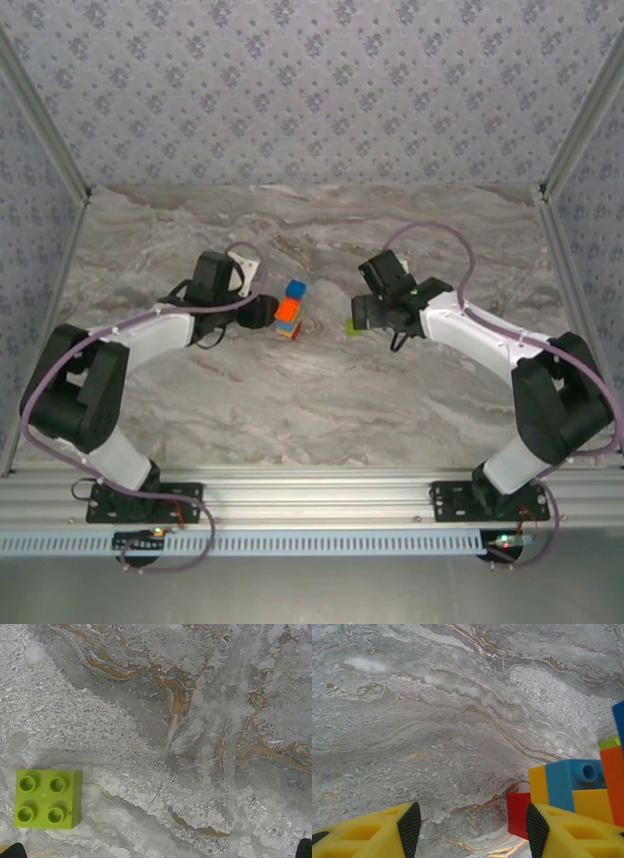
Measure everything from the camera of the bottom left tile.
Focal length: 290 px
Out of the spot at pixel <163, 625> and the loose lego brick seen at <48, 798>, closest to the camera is the loose lego brick seen at <48, 798>.
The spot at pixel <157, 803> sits 6.9 inches from the camera.
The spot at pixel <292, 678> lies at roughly 7.2 inches from the camera.
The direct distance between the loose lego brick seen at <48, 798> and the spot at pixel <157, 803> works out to 2.4 inches.
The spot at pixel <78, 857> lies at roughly 6.8 inches from the camera.
